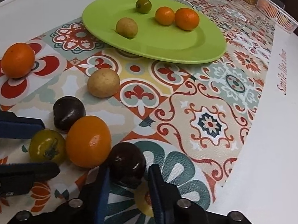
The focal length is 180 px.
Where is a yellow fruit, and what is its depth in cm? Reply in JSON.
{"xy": [89, 141], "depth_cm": 11.4}
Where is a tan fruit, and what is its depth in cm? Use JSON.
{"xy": [103, 82], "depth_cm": 14.7}
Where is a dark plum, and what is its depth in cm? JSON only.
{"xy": [69, 113], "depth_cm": 13.0}
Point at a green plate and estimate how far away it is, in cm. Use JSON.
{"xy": [185, 48], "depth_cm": 21.7}
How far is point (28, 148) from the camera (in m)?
0.131
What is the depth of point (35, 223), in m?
0.065
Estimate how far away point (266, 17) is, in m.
0.536
